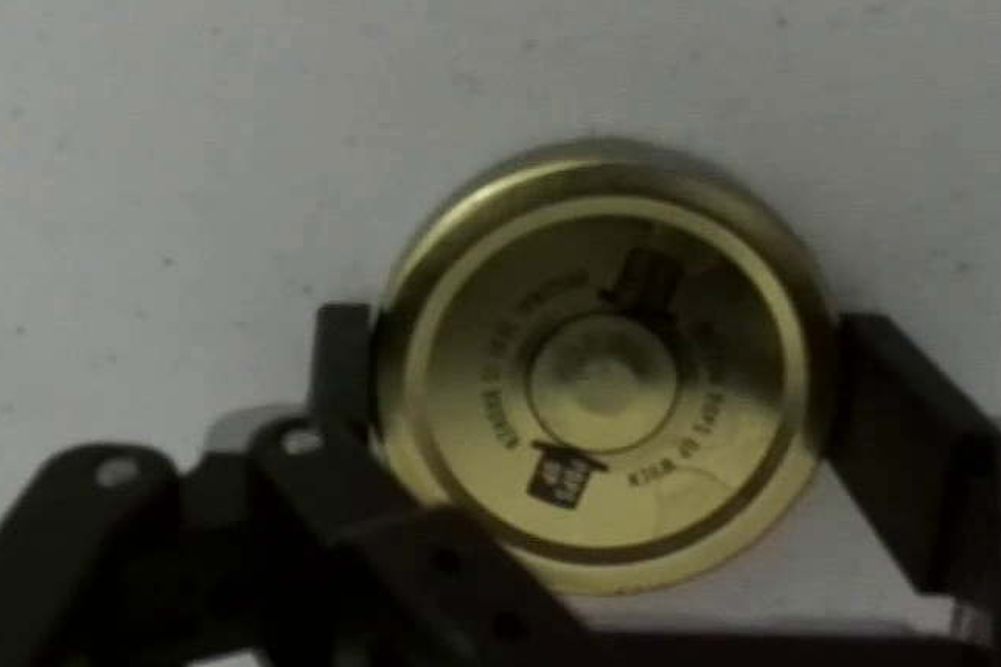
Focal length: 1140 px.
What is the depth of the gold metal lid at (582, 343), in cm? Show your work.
Actual size ≈ 6.4 cm
Edge pixels: (418, 232), (803, 492)
Size in the image = sqrt((803 - 418)^2 + (492 - 232)^2) = 465 px
Distance = focal length * actual size / size in the image = 1140 * 6.4 / 465 = 15.7 cm
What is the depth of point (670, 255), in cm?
15.0
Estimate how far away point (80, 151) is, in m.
0.16
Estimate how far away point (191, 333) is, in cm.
16.8
